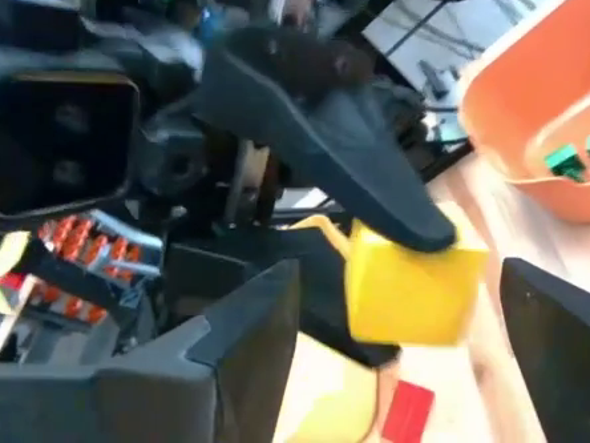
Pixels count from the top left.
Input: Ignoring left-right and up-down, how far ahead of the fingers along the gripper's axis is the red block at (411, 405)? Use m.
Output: Roughly 0.246 meters.
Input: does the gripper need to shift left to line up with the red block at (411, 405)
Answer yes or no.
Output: No.
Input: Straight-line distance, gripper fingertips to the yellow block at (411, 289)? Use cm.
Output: Roughly 0.4 centimeters.
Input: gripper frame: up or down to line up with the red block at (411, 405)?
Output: Down.
